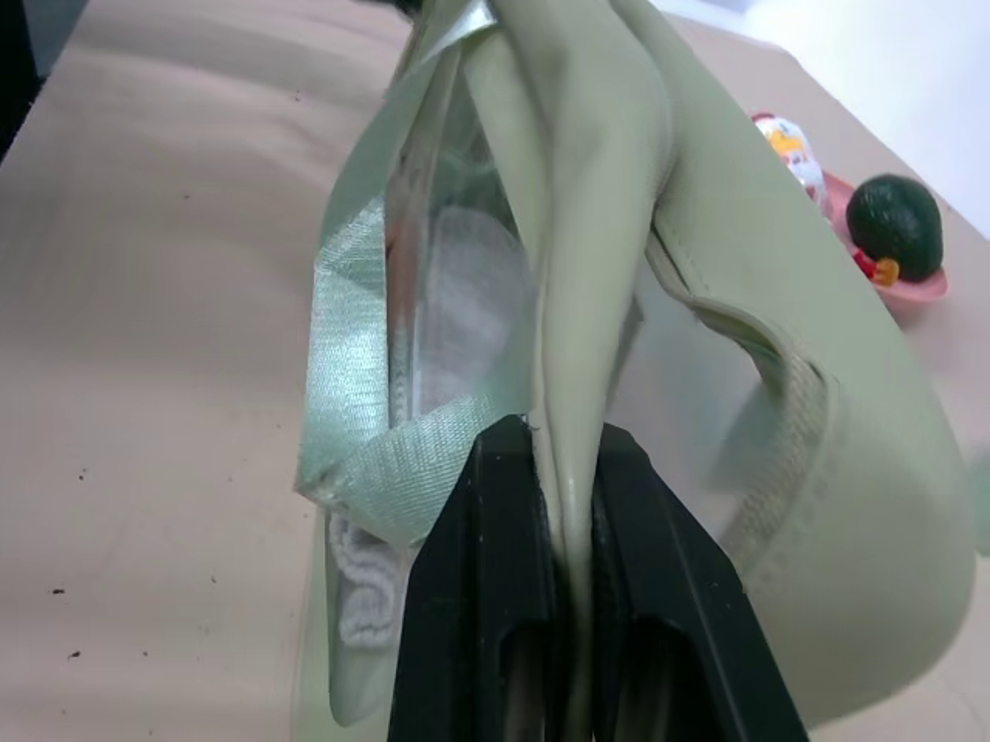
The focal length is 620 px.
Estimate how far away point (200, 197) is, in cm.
29.7
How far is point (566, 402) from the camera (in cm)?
7.7
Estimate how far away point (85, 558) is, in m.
0.179
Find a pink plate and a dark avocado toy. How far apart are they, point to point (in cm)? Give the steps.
Pink plate: pixel (925, 292), depth ≈ 42.9 cm
Dark avocado toy: pixel (891, 212), depth ≈ 43.7 cm
Gap across the image ≈ 6.2 cm
Depth gap = 43.7 − 42.9 = 0.8 cm
Total distance = √(gap across the image² + depth gap²) = √(6.2² + 0.8²) = 6.3 cm
